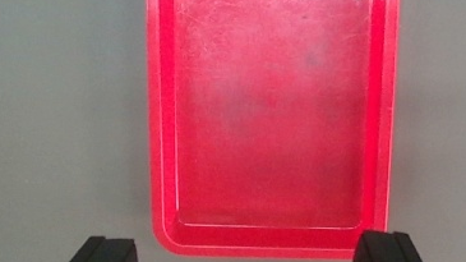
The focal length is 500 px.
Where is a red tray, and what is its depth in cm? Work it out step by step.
Pixel: (272, 50)
Endpoints: (149, 106), (392, 108)
Size in pixels = √((392 - 149)² + (108 - 106)²) = 243 px
True size ≈ 26.3 cm
Depth = focal length · true size / size in pixels = 500 · 26.3 / 243 = 54.1 cm
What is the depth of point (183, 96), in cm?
56.3
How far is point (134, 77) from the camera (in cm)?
56.1
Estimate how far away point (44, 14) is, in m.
0.552
